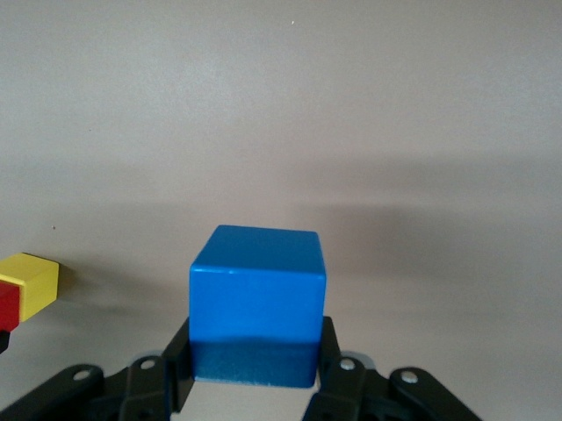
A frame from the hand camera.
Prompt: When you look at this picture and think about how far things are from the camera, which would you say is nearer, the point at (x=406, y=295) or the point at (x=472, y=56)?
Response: the point at (x=472, y=56)

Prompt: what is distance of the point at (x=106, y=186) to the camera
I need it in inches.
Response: roughly 14 in

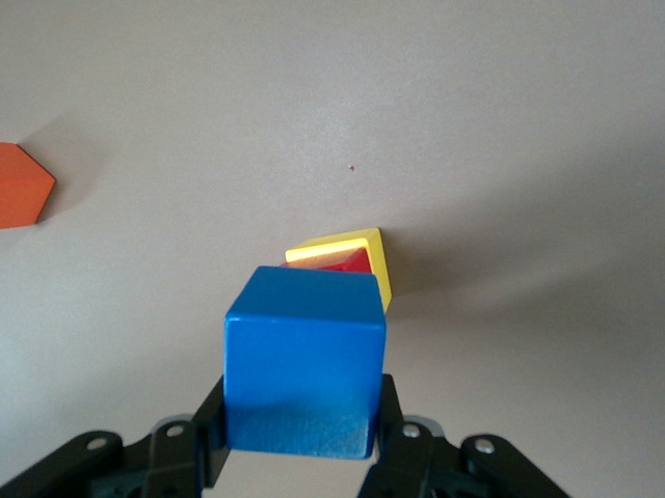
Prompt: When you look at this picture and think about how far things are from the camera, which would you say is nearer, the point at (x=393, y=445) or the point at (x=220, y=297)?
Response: the point at (x=393, y=445)

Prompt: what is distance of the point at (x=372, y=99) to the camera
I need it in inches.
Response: roughly 10 in

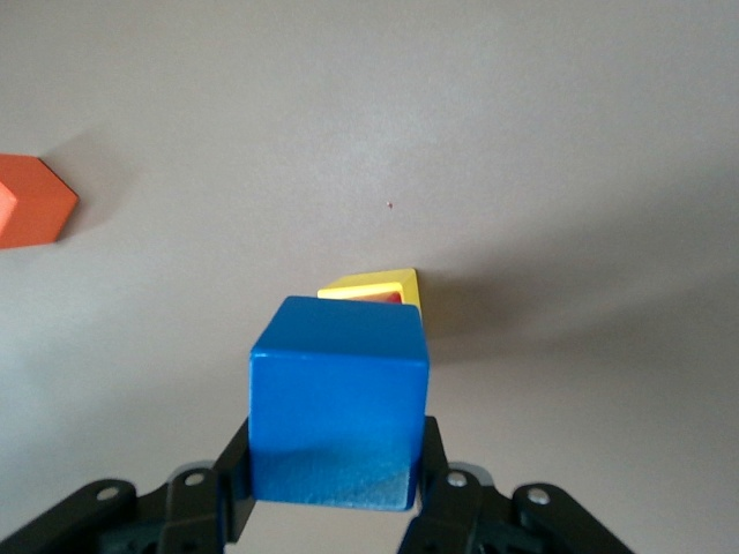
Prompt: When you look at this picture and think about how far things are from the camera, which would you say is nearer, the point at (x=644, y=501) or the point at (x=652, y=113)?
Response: the point at (x=652, y=113)

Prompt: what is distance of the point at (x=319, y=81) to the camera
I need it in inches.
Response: roughly 11 in

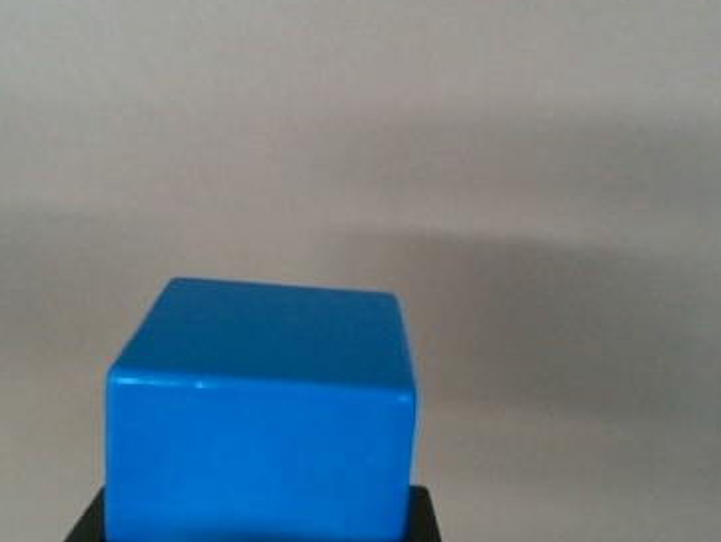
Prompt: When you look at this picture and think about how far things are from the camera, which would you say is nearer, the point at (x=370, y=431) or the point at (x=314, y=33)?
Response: the point at (x=370, y=431)

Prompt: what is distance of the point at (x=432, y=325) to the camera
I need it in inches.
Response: roughly 13 in

